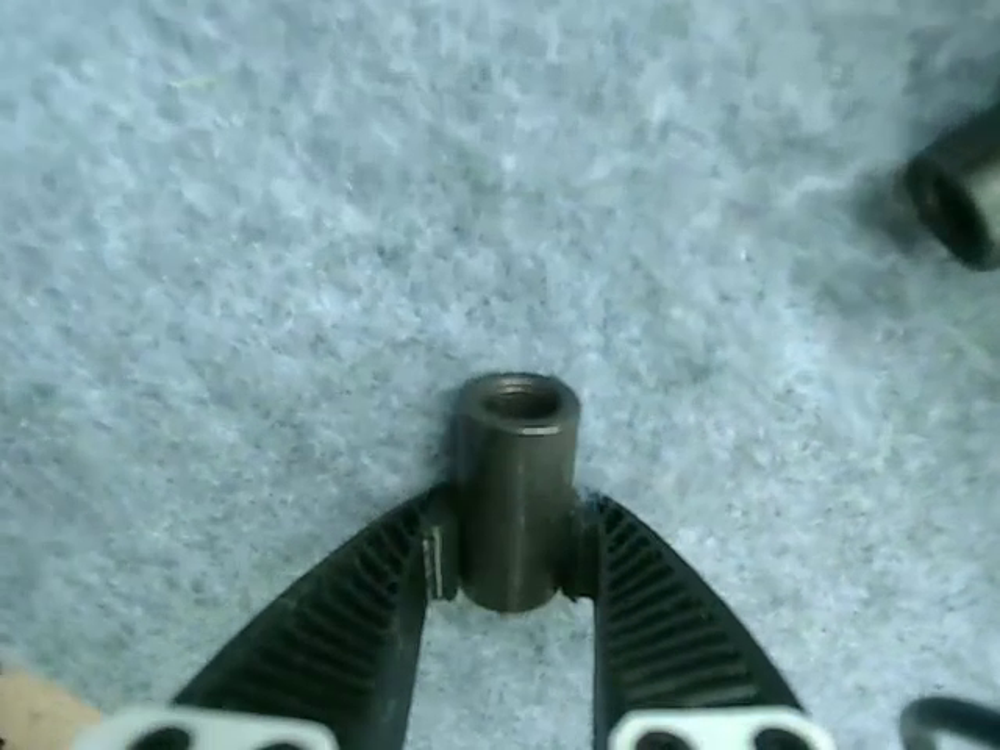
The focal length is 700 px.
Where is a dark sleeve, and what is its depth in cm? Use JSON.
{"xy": [517, 460], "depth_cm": 9.8}
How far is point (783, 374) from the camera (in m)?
0.11
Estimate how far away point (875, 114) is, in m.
0.09
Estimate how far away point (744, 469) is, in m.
0.12
